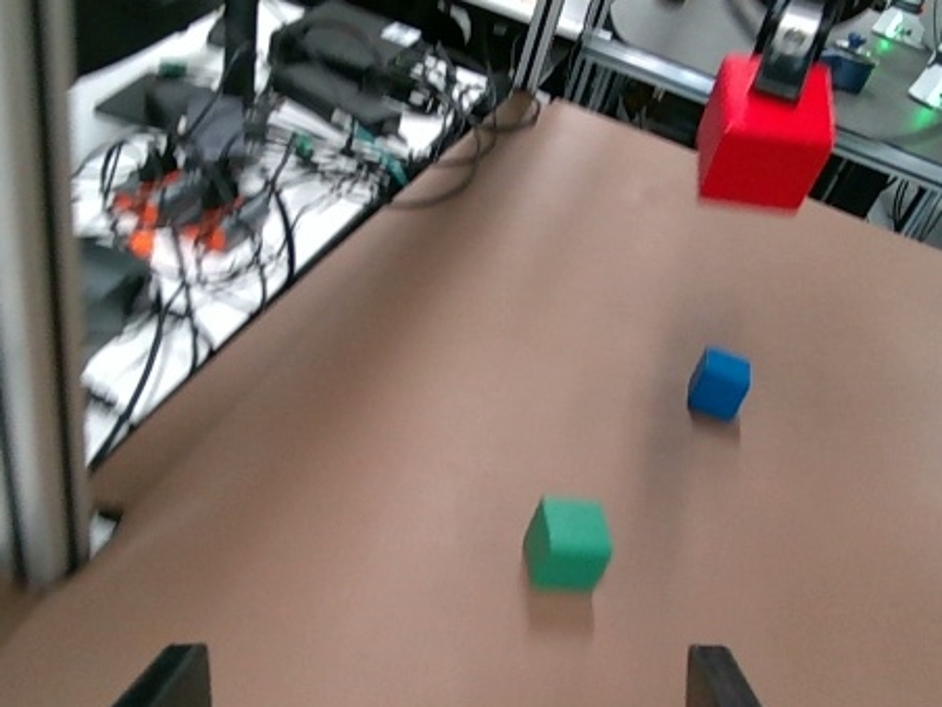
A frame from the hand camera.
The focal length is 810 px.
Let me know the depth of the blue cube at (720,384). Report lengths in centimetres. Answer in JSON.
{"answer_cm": 83.8}
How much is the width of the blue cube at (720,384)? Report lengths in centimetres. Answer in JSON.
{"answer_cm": 6.0}
